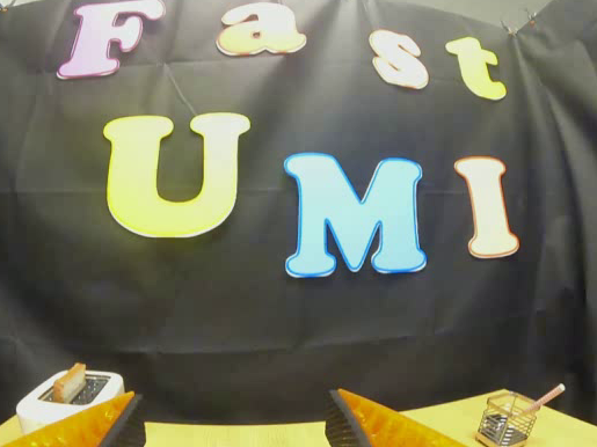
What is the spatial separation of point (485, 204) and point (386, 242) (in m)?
0.33

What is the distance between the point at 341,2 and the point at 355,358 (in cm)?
111.3

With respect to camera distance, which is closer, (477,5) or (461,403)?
(461,403)

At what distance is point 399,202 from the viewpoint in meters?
0.83

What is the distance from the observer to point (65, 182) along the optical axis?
69.8 cm

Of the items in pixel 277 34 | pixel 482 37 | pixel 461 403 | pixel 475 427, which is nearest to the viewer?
pixel 475 427

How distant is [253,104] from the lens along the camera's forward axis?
821mm

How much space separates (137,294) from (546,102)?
4.496 feet

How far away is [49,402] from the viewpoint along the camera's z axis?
1.202 feet

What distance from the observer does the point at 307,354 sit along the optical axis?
2.401 feet

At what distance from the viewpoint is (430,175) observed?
878 millimetres

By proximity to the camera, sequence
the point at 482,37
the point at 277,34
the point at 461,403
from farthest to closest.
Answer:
the point at 482,37, the point at 277,34, the point at 461,403

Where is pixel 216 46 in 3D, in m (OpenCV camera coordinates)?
(-0.189, -0.519, 0.853)

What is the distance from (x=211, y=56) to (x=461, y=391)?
3.703ft

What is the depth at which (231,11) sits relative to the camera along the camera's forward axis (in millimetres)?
895

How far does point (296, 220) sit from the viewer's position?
77.9cm

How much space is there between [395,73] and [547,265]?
737mm

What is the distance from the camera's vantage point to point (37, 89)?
0.73 m

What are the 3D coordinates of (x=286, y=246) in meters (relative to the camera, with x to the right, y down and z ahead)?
(-0.023, 0.052, 0.764)

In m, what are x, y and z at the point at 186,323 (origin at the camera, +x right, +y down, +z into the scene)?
(-0.217, 0.225, 0.695)

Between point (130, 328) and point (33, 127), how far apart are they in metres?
0.58

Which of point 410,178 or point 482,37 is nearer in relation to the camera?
point 410,178
